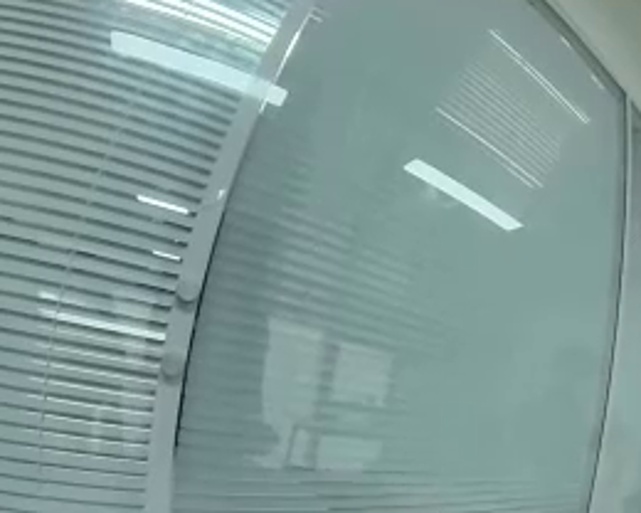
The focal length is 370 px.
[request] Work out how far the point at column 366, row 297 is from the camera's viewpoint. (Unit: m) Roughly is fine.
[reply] roughly 0.62 m
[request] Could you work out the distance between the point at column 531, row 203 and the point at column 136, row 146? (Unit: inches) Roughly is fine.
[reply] roughly 30 in
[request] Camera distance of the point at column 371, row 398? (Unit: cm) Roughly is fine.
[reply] roughly 58 cm
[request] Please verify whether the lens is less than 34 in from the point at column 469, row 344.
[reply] yes
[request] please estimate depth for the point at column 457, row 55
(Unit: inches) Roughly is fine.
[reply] roughly 32 in
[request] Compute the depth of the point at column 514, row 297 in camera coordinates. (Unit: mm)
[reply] roughly 732 mm
